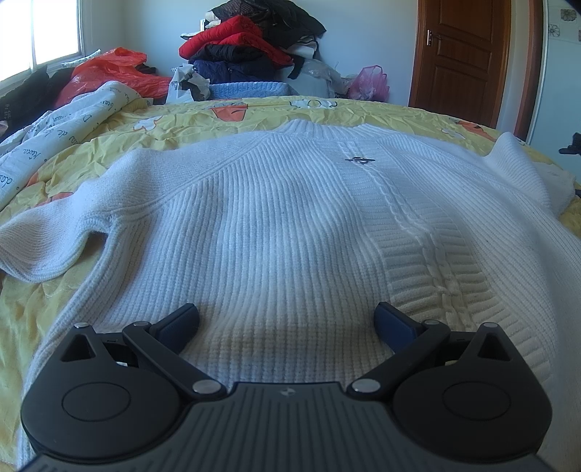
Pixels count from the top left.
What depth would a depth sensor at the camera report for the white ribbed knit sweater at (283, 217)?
20.1 cm.
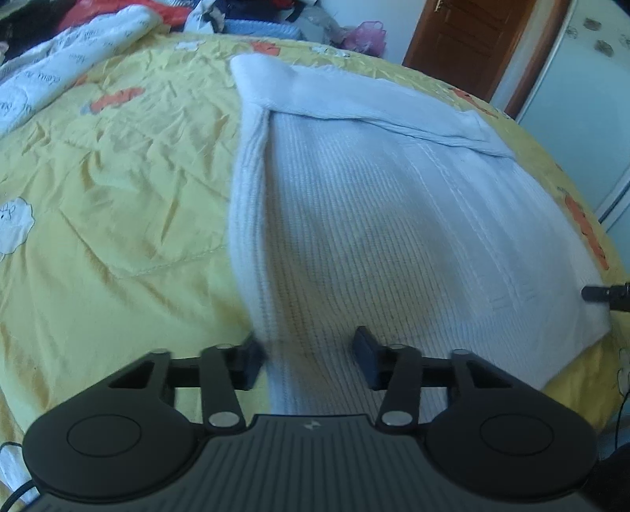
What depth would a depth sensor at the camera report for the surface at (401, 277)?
19.7 cm.
